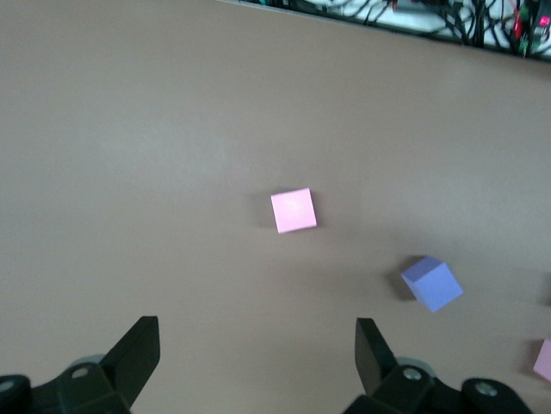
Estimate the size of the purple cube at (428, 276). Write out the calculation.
Physical span ≈ 8.2 cm
Opposite edges: (418, 261), (446, 303)
Span in the image = √((446 - 418)² + (303 - 261)²) = 50 px
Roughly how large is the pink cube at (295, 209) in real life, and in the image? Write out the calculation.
Physical span ≈ 6.2 cm
Opposite edges: (275, 214), (313, 206)
Span in the image = √((313 - 275)² + (214 - 206)²) = 39 px
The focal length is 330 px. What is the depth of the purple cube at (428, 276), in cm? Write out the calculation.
Depth = focal length · physical span / span in the image = 330 · 8.2 / 50 = 54.1 cm
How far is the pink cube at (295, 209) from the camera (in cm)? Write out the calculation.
Depth = focal length · physical span / span in the image = 330 · 6.2 / 39 = 52.5 cm
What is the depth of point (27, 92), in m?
0.586
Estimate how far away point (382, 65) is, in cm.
58.4
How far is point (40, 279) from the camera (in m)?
0.604
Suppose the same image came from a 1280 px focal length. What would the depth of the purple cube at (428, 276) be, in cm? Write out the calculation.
Depth = focal length · physical span / span in the image = 1280 · 8.2 / 50 = 209.9 cm
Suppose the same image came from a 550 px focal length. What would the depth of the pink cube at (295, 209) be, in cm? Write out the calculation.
Depth = focal length · physical span / span in the image = 550 · 6.2 / 39 = 87.4 cm
